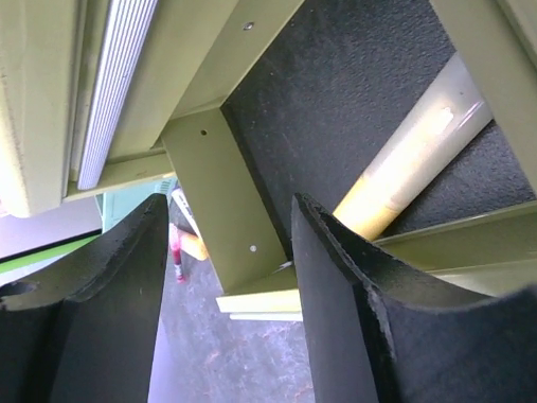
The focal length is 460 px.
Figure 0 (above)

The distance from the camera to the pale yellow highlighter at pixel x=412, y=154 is 7 inches.
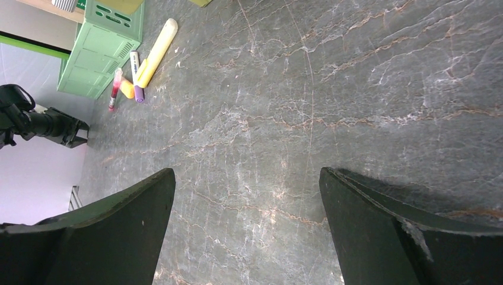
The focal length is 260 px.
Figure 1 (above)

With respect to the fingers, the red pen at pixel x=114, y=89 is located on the left.
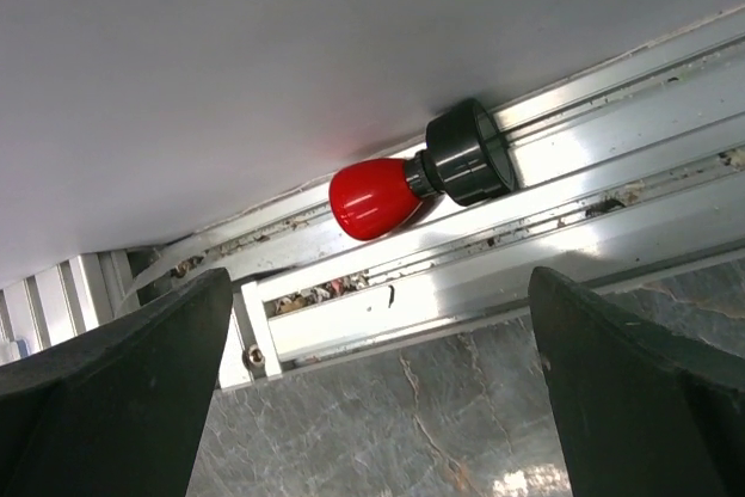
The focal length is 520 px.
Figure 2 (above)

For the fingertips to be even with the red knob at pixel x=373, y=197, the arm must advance 3 inches.
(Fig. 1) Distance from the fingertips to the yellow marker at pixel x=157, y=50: 11 inches.
